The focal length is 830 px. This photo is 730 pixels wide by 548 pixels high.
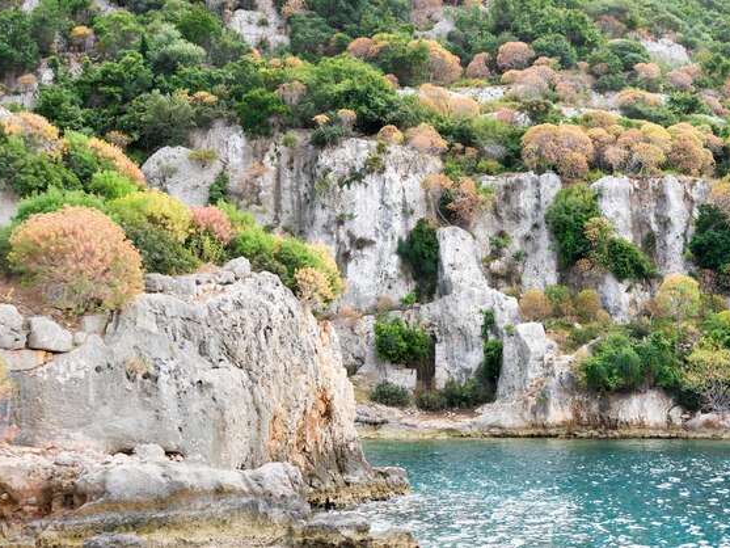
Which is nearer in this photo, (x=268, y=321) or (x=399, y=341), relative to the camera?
(x=268, y=321)

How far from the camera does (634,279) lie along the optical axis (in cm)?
6020

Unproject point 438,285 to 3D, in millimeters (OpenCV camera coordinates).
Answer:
(5451, 827, 61541)

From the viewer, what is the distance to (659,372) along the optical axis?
5118cm

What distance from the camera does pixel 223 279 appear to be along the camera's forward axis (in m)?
26.7

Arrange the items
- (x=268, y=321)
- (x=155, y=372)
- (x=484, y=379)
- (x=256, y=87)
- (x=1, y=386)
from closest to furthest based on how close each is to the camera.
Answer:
(x=1, y=386)
(x=155, y=372)
(x=268, y=321)
(x=484, y=379)
(x=256, y=87)

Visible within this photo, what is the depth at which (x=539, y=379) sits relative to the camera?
170ft

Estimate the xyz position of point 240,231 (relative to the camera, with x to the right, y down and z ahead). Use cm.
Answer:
(-498, -170, 3314)

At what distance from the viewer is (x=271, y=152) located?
66467 mm

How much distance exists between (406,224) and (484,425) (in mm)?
17946

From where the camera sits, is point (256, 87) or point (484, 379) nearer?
point (484, 379)

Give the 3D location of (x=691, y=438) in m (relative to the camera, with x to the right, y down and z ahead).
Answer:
(19.33, 9.74, 49.02)

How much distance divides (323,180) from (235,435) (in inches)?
1631

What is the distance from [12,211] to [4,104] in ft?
126

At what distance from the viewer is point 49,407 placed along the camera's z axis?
65.3 feet

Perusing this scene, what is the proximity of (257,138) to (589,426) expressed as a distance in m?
34.3

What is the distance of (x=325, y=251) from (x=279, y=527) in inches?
817

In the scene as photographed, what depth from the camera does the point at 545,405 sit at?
50.7 meters

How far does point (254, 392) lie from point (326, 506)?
4465 millimetres

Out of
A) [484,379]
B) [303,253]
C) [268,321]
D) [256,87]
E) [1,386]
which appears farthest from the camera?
[256,87]

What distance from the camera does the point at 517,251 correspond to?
6308 centimetres

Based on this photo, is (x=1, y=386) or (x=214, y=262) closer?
(x=1, y=386)

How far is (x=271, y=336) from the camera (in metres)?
27.0
